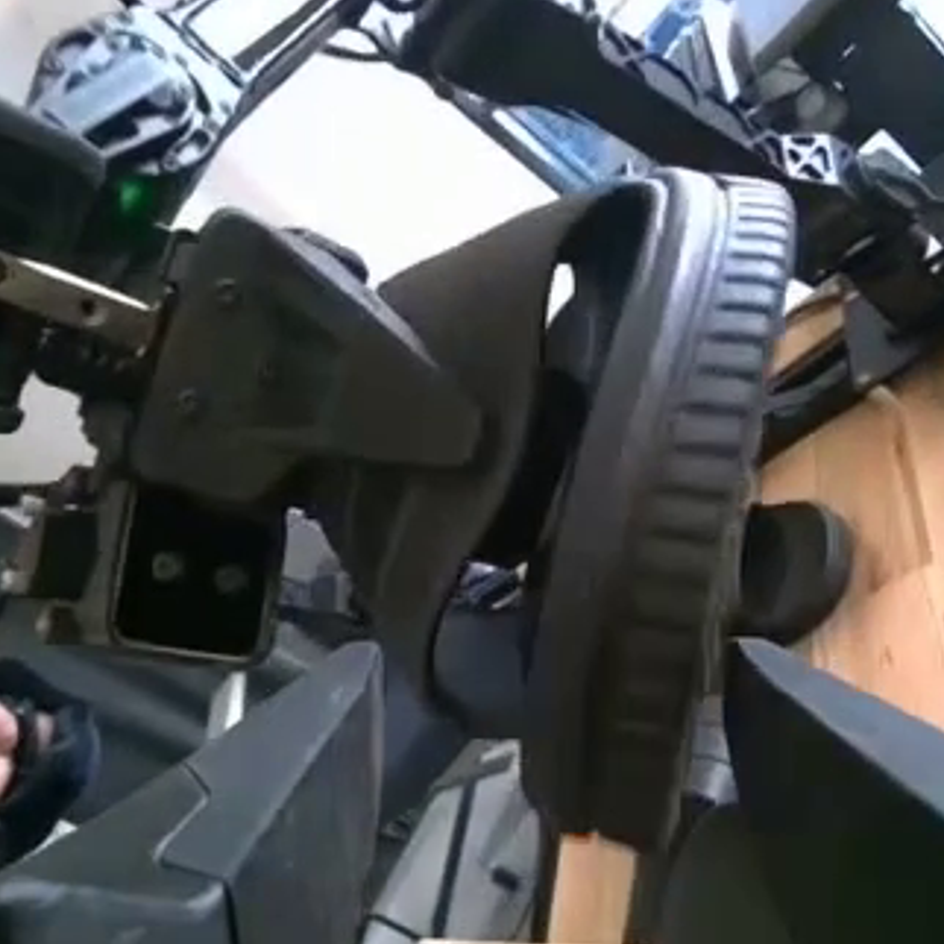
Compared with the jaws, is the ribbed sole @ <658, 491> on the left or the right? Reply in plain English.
In this image, the ribbed sole @ <658, 491> sits on the gripper's right.

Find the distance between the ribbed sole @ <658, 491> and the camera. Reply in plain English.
The depth of the ribbed sole @ <658, 491> is 12.0cm.

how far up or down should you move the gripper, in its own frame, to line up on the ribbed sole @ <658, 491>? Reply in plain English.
In the tool frame, the up-or-down offset from the tool line to the ribbed sole @ <658, 491> is 1.7cm up.

